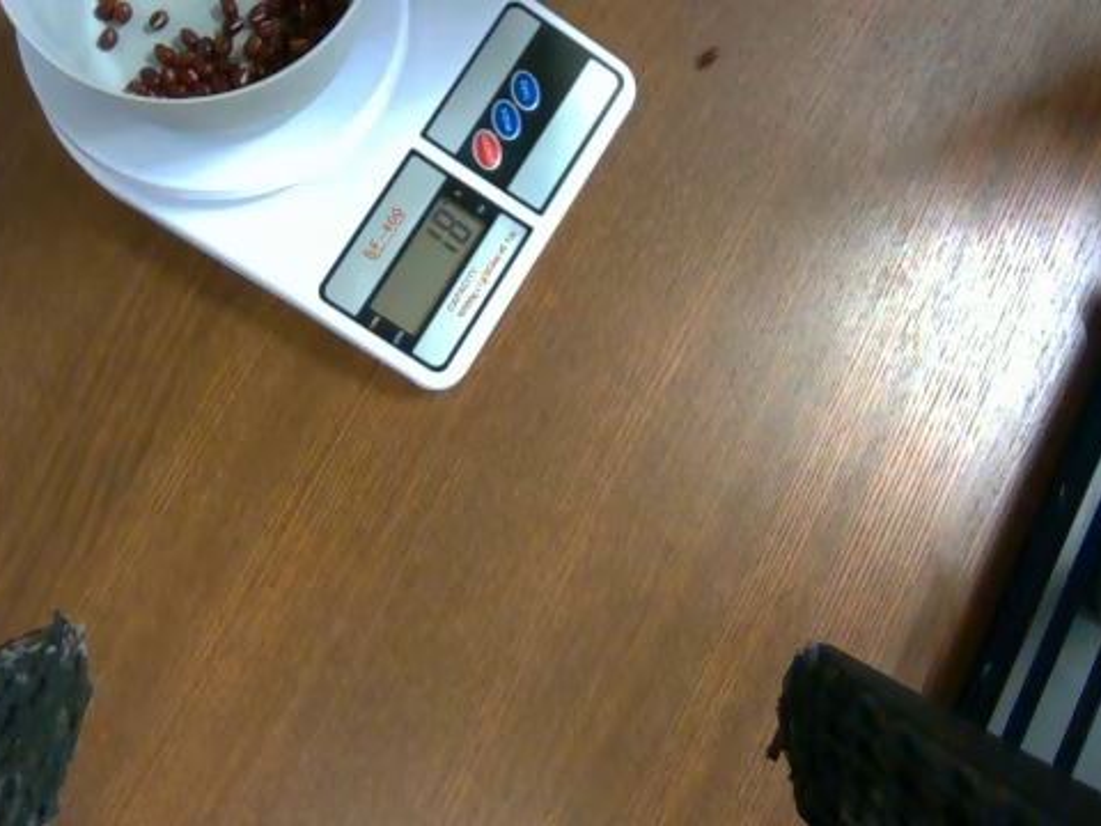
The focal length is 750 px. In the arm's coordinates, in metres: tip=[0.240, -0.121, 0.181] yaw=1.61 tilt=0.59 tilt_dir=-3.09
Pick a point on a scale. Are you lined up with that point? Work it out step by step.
Scale: pixel (381, 207)
Where the gripper would land: (448, 570)
Offset right in the image ≈ -0.025 m
Offset up in the image ≈ 0.135 m
Image right, in the arm's axes = (cos(yaw), sin(yaw)) = (cos(1.61), sin(1.61)) = (-0.039, 0.999)
Image up, in the arm's axes = (-sin(yaw), cos(yaw)) = (-0.999, -0.039)
Move = offset right × image right + offset up × image up = -0.025 × (-0.039, 0.999) + 0.135 × (-0.999, -0.039) = (-0.134, -0.030) m
New position = tip + move = (0.240, -0.121) + (-0.134, -0.030) = (0.106, -0.151) m
Distance to move = √((-0.134)² + (-0.030)²) = 0.137 m
Lined up (within 0.02 m)? 0.137 ≥ 0.02, so no
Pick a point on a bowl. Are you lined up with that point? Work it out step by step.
Bowl: pixel (239, 113)
Where the gripper would land: (448, 570)
Offset right in the image ≈ -0.065 m
Offset up in the image ≈ 0.146 m
Image right, in the arm's axes = (cos(yaw), sin(yaw)) = (cos(1.61), sin(1.61)) = (-0.039, 0.999)
Image up, in the arm's axes = (-sin(yaw), cos(yaw)) = (-0.999, -0.039)
Move = offset right × image right + offset up × image up = -0.065 × (-0.039, 0.999) + 0.146 × (-0.999, -0.039) = (-0.143, -0.071) m
New position = tip + move = (0.240, -0.121) + (-0.143, -0.071) = (0.097, -0.192) m
Distance to move = √((-0.143)² + (-0.071)²) = 0.160 m
Lined up (within 0.02 m)? 0.160 ≥ 0.02, so no
